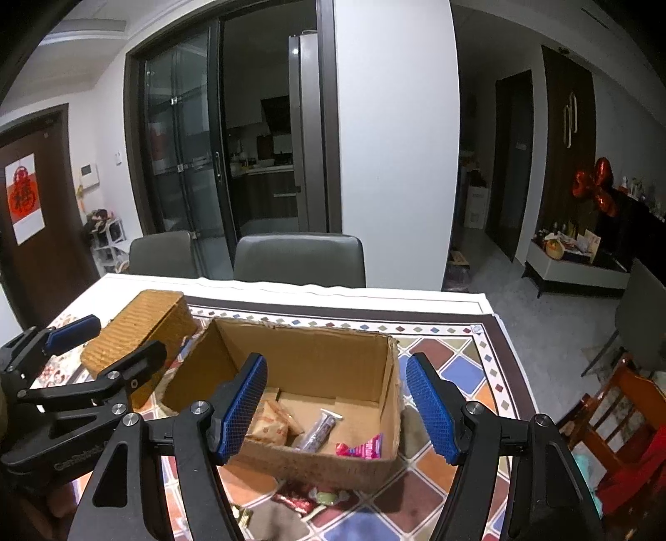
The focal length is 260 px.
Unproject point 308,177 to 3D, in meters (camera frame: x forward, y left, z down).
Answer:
(1.415, 0.170, -0.646)

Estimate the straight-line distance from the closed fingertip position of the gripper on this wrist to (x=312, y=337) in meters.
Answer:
0.167

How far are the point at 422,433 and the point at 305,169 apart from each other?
4.788ft

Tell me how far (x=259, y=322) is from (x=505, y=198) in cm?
310.7

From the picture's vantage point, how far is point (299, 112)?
1245 mm

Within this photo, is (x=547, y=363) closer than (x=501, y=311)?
Yes

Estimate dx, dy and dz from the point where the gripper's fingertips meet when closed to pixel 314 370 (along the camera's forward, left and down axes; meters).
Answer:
(0.197, 0.031, 0.074)

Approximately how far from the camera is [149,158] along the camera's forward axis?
133.2 centimetres

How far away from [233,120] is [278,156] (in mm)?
887

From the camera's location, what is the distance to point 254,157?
3.281m

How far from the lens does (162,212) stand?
5.173 ft

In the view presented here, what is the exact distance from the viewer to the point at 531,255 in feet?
5.952

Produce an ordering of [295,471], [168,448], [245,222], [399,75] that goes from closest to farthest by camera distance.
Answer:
[168,448] → [295,471] → [399,75] → [245,222]

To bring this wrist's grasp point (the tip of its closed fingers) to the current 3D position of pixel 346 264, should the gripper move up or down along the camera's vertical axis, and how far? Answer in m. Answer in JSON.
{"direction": "up", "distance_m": 0.093}

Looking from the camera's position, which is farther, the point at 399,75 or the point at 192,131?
the point at 192,131

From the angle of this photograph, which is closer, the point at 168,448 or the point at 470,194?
the point at 168,448

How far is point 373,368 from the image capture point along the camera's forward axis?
307mm

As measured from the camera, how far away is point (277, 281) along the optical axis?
0.687m

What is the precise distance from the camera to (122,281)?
2.415 feet

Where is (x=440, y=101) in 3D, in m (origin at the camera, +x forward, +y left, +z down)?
(0.904, -0.487, -0.869)

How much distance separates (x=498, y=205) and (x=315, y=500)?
3.388 m

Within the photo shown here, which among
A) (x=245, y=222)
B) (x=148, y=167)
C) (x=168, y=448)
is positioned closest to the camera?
(x=168, y=448)

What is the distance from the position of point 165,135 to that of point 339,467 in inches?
78.31

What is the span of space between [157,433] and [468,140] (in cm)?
402.7

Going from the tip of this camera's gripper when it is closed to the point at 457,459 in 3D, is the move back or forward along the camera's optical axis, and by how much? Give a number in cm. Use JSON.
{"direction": "back", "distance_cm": 6.9}

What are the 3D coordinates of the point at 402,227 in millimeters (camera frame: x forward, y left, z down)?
(1290, -341, -307)

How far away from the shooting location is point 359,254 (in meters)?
0.650
